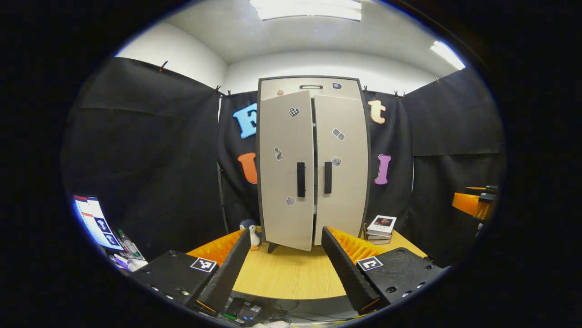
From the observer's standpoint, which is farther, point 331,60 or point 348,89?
point 331,60

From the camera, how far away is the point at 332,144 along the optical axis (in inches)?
21.38

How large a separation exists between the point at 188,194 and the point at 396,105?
6.674 ft

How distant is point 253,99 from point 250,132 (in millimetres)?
372

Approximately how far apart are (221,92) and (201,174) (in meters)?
0.921

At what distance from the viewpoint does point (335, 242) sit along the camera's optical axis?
105 millimetres

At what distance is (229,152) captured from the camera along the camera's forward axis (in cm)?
123.8

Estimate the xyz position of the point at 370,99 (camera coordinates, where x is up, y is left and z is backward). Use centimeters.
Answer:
(71.3, -75.6, -107.8)

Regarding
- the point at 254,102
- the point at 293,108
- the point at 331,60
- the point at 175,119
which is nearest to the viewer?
the point at 293,108

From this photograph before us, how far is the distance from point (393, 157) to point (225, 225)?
1.769m

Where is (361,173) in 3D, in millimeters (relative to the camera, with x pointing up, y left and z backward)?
(-30, -306, -570)

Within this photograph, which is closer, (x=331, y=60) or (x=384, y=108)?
(x=384, y=108)

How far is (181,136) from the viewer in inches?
31.95

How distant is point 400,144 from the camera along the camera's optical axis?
1.030m

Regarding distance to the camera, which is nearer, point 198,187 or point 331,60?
point 198,187

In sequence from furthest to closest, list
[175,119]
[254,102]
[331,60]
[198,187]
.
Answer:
[331,60] > [254,102] > [198,187] > [175,119]

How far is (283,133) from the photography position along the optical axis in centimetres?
57.1

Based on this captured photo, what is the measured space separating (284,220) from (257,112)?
57.3 cm

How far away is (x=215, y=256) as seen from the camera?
7.8 centimetres

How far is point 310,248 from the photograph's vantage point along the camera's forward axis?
56.0 centimetres

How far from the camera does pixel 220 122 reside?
3.890ft

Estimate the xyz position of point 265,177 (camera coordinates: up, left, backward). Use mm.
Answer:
(-51, 107, -627)

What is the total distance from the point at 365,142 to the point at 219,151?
45.82 inches
